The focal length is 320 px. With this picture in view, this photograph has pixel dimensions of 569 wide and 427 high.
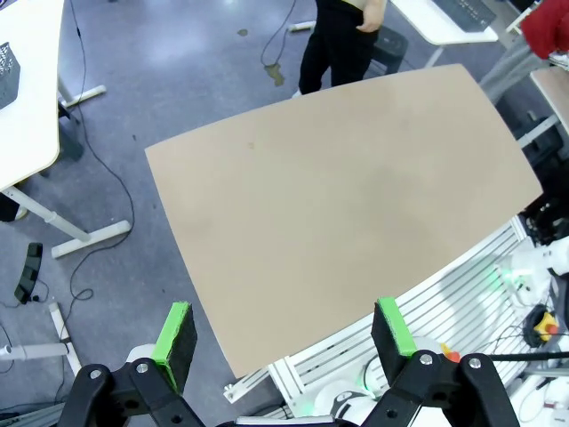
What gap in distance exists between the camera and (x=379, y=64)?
2.13m

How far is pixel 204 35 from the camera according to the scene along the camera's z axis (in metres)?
2.05

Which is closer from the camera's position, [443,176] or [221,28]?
[443,176]

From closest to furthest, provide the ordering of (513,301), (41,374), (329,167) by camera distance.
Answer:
(329,167) → (513,301) → (41,374)

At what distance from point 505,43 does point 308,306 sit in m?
3.96

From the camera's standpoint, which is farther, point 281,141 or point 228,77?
point 228,77

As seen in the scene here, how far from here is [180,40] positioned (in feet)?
6.61

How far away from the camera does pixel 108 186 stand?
1.63m

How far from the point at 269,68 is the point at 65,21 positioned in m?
1.98

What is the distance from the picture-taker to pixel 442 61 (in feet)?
7.58

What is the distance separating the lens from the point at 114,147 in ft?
5.61

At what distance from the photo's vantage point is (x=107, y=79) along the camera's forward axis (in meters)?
1.84

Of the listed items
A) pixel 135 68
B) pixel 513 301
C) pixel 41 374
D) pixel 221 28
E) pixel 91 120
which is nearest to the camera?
pixel 513 301

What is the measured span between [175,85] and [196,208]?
1504 mm

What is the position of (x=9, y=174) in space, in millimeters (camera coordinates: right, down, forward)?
(-801, -132, 692)

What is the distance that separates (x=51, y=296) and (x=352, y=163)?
164.9 cm

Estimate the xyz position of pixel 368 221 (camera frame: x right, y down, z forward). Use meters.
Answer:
(0.212, 0.005, 0.784)

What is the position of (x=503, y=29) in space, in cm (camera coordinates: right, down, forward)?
(271.5, -233.8, 279.0)

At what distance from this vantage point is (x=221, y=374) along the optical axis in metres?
1.41

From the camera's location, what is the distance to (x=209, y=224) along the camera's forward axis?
730mm

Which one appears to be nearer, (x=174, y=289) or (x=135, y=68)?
(x=174, y=289)

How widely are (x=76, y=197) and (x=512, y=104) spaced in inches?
140.88

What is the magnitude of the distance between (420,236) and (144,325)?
1.32m
